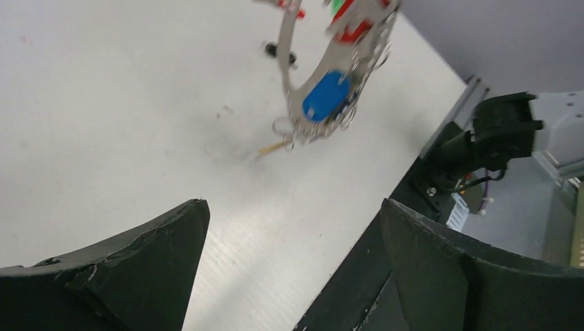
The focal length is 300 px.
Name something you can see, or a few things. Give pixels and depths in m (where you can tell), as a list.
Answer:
- keys (326, 96)
- table (103, 103): 0.325 m
- keyring (284, 65)

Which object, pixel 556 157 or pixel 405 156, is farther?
pixel 556 157

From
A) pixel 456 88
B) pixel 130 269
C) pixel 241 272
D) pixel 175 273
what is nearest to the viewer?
pixel 130 269

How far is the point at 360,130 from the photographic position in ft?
1.477

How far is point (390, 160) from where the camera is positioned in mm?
446

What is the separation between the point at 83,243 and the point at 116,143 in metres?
0.104

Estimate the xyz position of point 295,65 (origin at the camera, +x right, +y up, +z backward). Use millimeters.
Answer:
(-1, 150, -435)

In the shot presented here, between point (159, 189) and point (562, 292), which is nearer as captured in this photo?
point (562, 292)

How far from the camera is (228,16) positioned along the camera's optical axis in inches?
17.41

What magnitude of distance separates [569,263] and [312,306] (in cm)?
50.5

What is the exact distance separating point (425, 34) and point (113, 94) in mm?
615

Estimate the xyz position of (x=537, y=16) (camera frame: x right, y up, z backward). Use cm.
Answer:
(43.2, 27.2, -52.8)

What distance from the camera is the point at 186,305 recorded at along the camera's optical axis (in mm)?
122

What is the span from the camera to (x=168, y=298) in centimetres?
10.4

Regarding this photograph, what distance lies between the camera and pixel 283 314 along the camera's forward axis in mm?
307

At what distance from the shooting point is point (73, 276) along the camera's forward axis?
0.199 feet

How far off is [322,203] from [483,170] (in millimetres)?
317

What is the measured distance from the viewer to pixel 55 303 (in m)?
0.056
